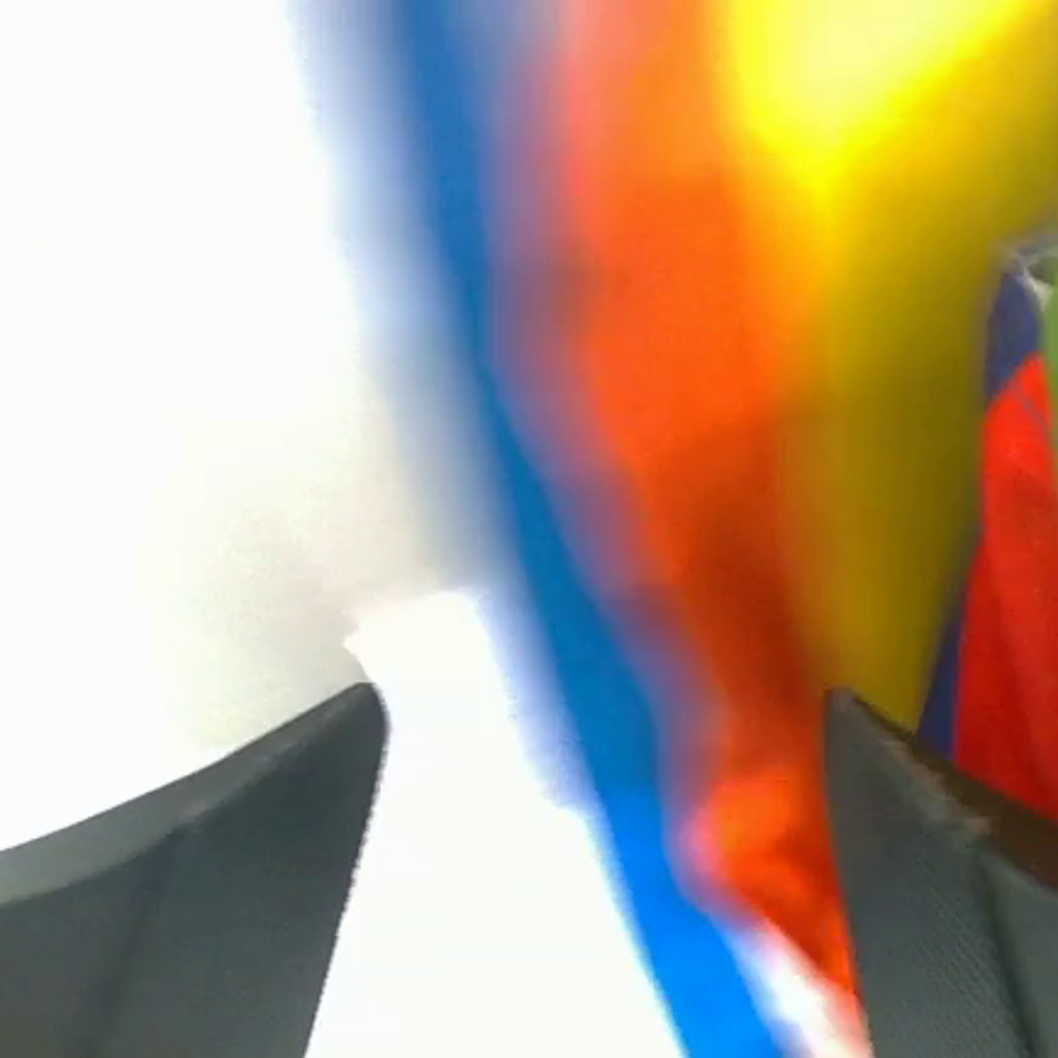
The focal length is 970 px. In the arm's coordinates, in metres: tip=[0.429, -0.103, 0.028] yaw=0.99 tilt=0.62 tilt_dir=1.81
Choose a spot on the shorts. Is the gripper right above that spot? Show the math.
Shorts: at (830, 366)
Spot straight below the gripper: (555, 656)
Offset right in the image ≈ 0.042 m
Offset up in the image ≈ 0.047 m
Image right, in the arm's axes = (cos(yaw), sin(yaw)) = (cos(0.99), sin(0.99)) = (0.549, 0.836)
Image up, in the arm's axes = (-sin(yaw), cos(yaw)) = (-0.836, 0.549)
Move = offset right × image right + offset up × image up = 0.042 × (0.549, 0.836) + 0.047 × (-0.836, 0.549) = (-0.016, 0.061) m
New position = tip + move = (0.429, -0.103) + (-0.016, 0.061) = (0.413, -0.042) m
Length of the move = √((-0.016)² + 0.061²) = 0.063 m
Lined up (within 0.02 m)? 0.063 ≥ 0.02, so no
